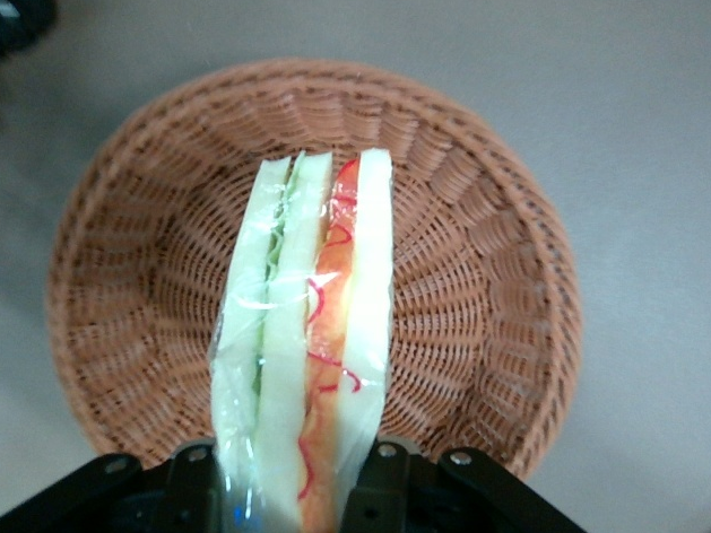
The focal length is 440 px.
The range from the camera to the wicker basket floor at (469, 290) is 0.27 meters.
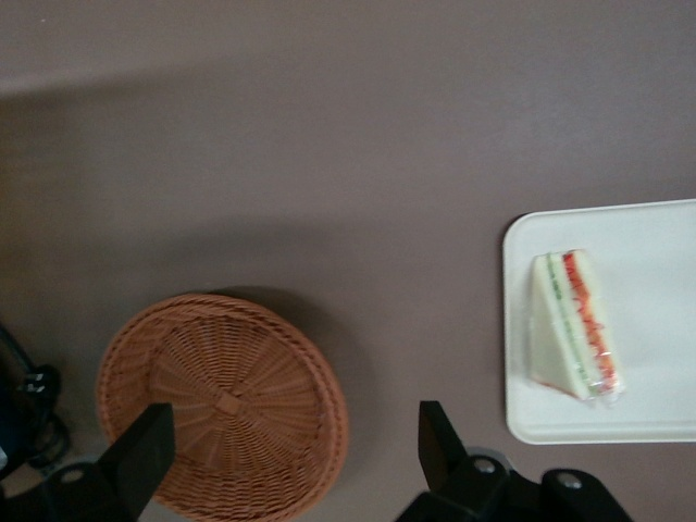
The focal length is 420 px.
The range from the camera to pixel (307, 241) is 0.47 meters.
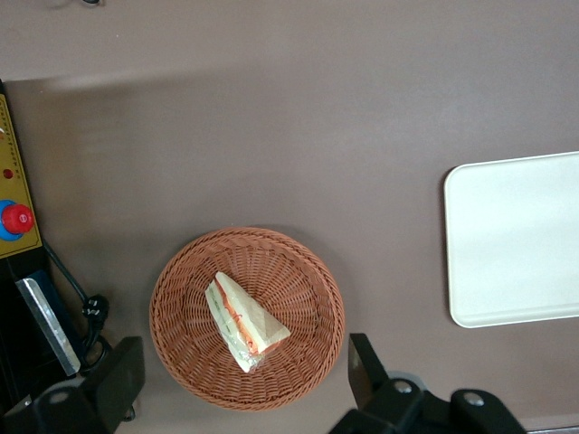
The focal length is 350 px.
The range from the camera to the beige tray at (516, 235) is 0.55 meters.
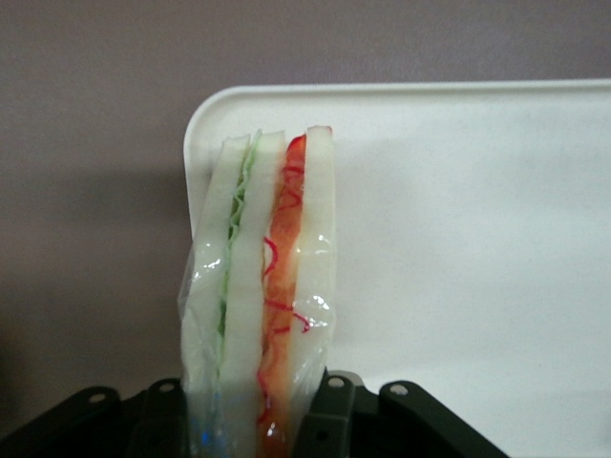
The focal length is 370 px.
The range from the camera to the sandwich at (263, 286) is 0.12 meters.
